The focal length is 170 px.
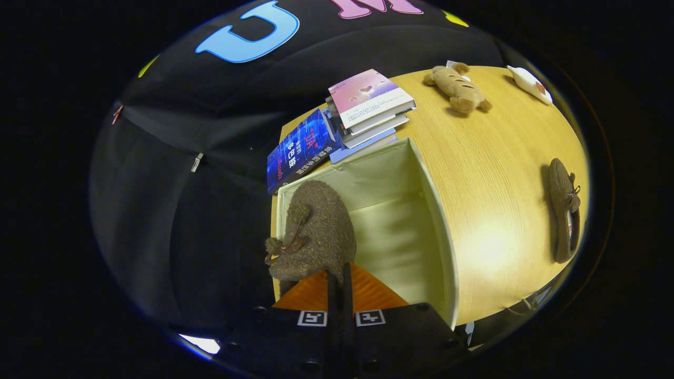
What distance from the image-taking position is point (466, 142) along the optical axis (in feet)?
0.939

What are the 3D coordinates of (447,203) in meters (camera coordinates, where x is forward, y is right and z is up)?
(0.285, 0.199, -0.017)

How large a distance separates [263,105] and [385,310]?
0.806 m

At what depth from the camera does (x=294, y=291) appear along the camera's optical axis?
0.311 ft

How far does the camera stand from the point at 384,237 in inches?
12.58

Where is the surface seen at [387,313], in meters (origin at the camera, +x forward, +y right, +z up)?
(0.064, 0.022, -0.067)

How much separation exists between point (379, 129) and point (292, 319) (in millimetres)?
388

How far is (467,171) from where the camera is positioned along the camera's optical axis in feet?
0.900

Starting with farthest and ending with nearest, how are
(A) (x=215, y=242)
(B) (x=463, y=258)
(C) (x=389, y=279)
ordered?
(A) (x=215, y=242) > (C) (x=389, y=279) > (B) (x=463, y=258)

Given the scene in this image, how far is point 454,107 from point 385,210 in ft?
1.070

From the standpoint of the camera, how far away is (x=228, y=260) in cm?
60.6

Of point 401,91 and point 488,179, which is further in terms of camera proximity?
point 401,91

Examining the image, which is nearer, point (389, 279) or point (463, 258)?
point (463, 258)

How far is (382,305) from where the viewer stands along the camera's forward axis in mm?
77

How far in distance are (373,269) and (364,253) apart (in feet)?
0.136

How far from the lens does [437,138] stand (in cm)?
32.7

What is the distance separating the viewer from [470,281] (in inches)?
8.26

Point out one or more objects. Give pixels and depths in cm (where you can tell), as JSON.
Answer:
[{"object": "fuzzy brown shoe", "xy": [316, 231]}, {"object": "blue book", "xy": [300, 153], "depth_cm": 42.9}, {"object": "cream fabric storage box", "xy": [439, 227]}, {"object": "tan plush toy", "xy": [456, 87], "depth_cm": 26.4}, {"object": "wooden table", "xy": [490, 174], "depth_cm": 24.4}]
